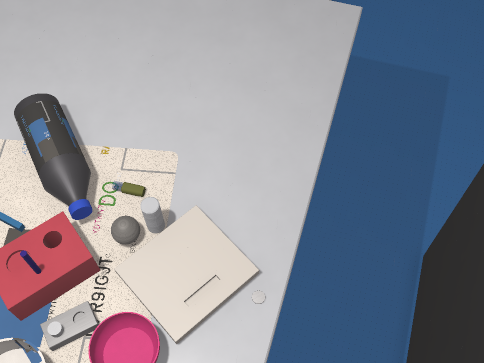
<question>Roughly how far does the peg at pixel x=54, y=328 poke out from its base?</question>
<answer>around 0.011 m</answer>
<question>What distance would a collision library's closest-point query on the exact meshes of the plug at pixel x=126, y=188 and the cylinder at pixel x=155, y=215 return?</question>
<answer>around 0.037 m</answer>
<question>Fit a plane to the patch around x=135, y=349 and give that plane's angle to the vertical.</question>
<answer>around 90°</answer>
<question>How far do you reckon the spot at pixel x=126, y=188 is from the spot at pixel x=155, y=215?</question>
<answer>around 0.092 m</answer>
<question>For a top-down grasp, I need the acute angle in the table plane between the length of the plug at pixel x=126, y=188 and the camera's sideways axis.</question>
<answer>around 14°</answer>
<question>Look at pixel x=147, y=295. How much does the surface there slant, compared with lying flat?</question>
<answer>around 0°</answer>
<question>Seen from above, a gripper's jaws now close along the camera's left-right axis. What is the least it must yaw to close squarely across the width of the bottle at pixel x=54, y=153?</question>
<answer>around 26°</answer>
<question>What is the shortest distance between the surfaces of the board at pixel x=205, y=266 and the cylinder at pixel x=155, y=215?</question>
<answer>around 0.005 m</answer>
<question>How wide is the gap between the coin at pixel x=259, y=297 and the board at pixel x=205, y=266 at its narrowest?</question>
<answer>around 0.015 m</answer>
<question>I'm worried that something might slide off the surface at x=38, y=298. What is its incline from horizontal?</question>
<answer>around 90°</answer>
